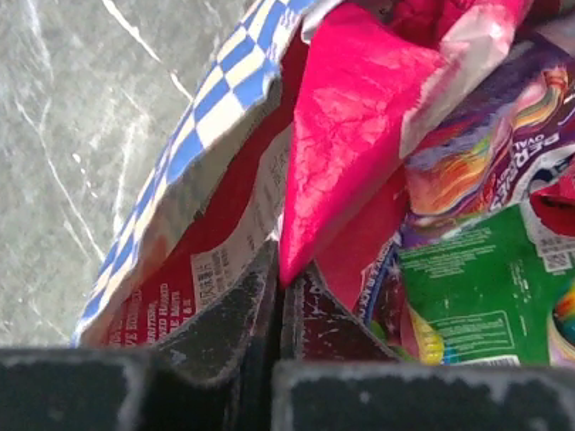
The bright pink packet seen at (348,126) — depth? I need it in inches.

The depth is 4.0 in.

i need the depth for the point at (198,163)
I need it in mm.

The point at (198,163) sits about 122 mm away.

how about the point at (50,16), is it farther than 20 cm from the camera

yes

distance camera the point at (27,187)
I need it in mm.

Estimated at 443 mm.

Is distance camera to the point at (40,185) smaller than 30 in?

yes

